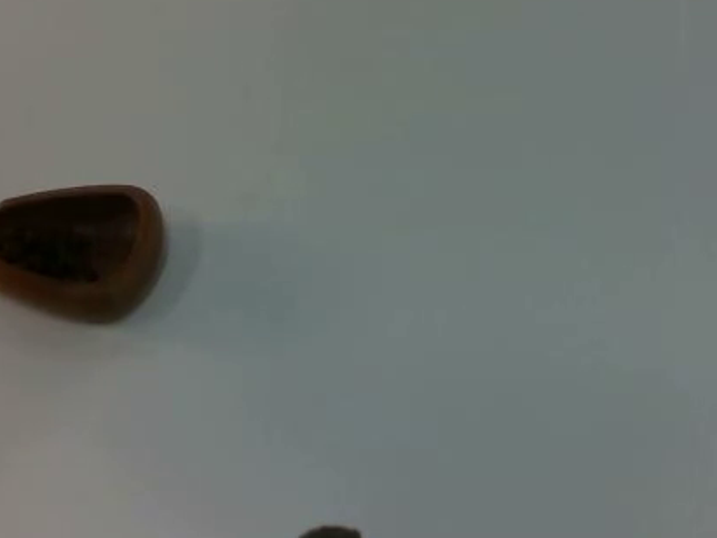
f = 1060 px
Q1. Between the brown cup at column 67, row 252 and the spot at column 384, row 336, what's the distance (mm)? Tell me briefly.
A1. That's roughly 159 mm.

Q2. Depth estimate for the spot at column 384, row 336, please. Measure in mm. Tell me briefly.
A2. Its depth is about 489 mm.

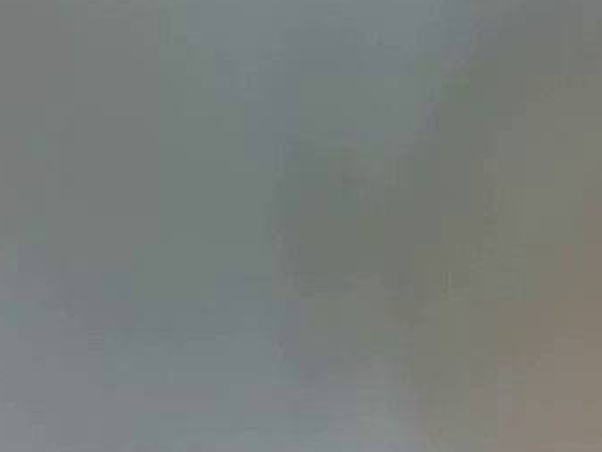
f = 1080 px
Q3. Between the spot at column 456, row 145 and the spot at column 535, row 405, what's the distance (mm)? Tell me briefly.
A3. That's roughly 46 mm.

Q4. Depth estimate for the spot at column 166, row 382, please. Measure in mm. Tell me briefly.
A4. Its depth is about 171 mm.

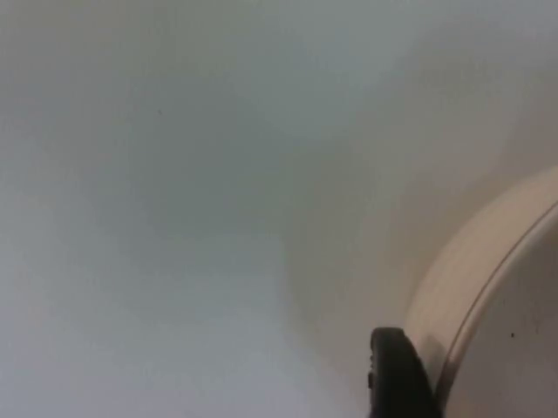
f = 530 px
Q5. Between the spot at column 100, row 275 and the spot at column 216, row 50, what's the distance (mm)? Tell me briefly.
A5. That's roughly 74 mm.

Q6. Depth estimate for the spot at column 2, row 335, please. Measure in mm. Tell me briefly.
A6. Its depth is about 157 mm.

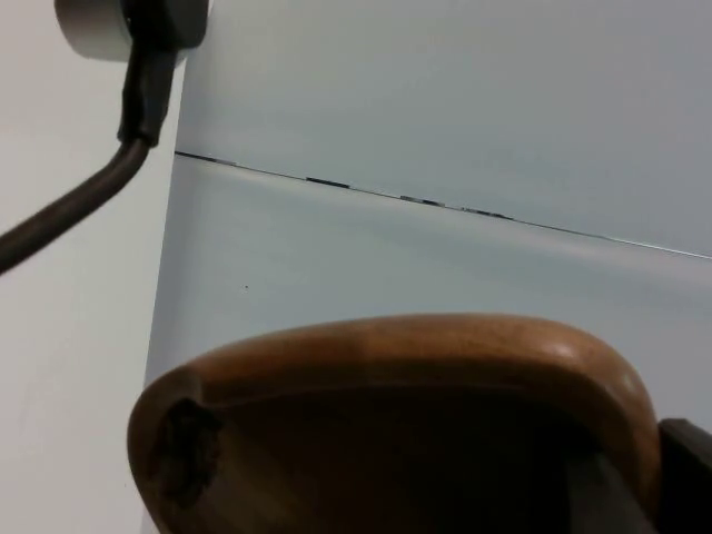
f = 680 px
Q7. Between the spot at column 634, row 490 and the wooden cup at column 391, row 423, what's the distance (mm)? Tell me briefly.
A7. That's roughly 40 mm.

Q8. Depth estimate for the wooden cup at column 391, row 423, please. Measure in mm. Tell me briefly.
A8. Its depth is about 119 mm.

